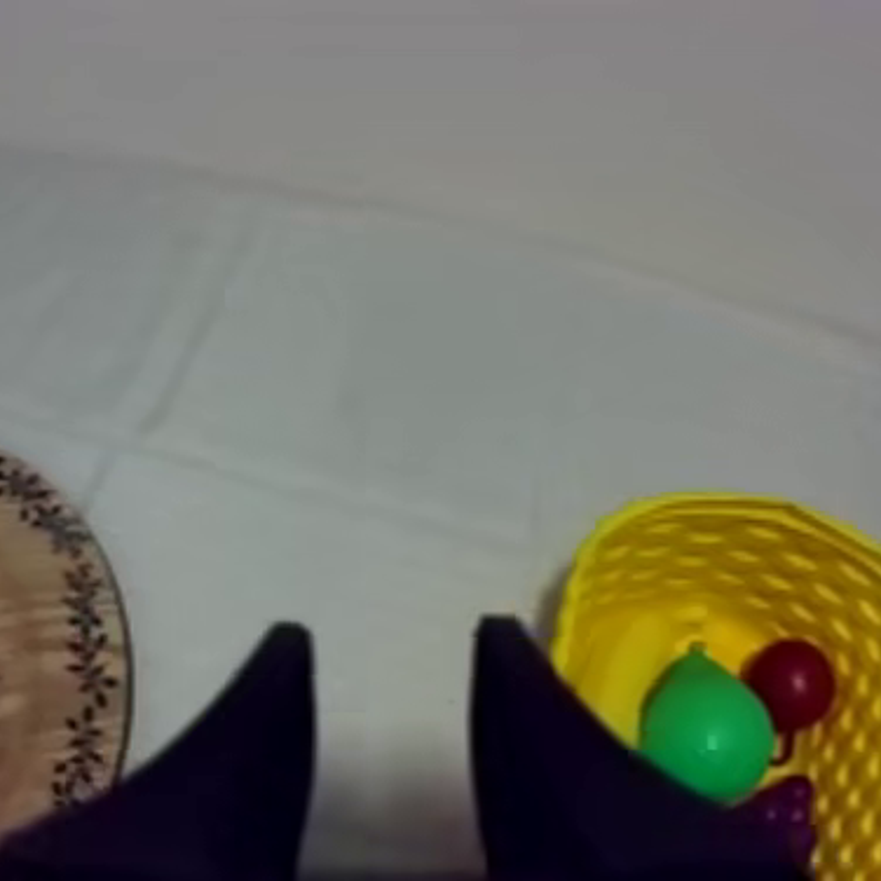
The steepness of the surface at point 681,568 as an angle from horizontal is 81 deg.
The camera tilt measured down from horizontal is 60 deg.
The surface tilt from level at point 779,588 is 81 deg.
